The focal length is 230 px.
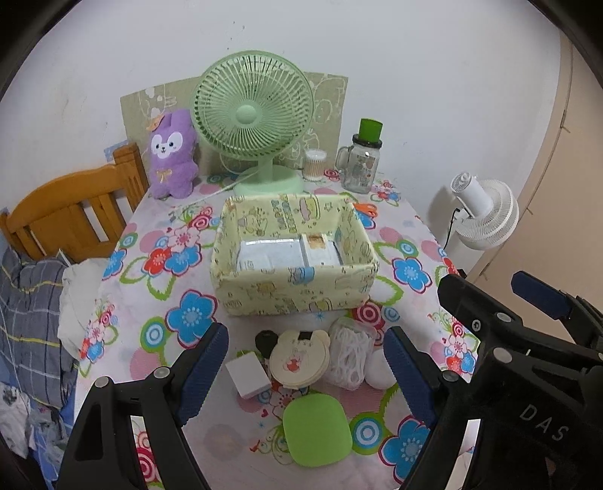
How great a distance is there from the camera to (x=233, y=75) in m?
0.257

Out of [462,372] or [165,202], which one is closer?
[462,372]

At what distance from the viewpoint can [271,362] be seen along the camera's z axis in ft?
0.871

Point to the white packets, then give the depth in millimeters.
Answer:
(271,253), 386 millimeters

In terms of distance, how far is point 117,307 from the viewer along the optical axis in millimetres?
293

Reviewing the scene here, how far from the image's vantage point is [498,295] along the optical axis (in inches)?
40.07

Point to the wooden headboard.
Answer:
(72,219)

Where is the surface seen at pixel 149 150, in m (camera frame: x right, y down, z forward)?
(-0.385, -0.281, 0.430)

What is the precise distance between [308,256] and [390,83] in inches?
21.48

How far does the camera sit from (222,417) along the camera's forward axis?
21.9 centimetres

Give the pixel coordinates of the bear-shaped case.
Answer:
(300, 362)

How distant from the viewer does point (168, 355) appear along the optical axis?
260 millimetres

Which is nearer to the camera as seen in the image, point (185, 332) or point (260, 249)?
point (185, 332)

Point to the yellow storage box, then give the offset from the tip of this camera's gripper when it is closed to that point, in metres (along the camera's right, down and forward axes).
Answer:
[294,294], offset (-0.011, 0.003, 0.146)

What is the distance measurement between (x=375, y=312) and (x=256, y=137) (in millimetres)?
348

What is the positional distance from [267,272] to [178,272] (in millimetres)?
208

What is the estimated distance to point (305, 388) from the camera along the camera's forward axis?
0.255 metres

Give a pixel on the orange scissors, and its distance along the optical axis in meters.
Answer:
(366, 209), 0.514 meters

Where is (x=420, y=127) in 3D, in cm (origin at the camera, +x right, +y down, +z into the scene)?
(36.7, -43.1, 57.2)

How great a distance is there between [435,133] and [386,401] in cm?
77.3

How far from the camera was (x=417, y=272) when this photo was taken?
1.304 feet

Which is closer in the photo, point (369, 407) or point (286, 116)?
point (369, 407)
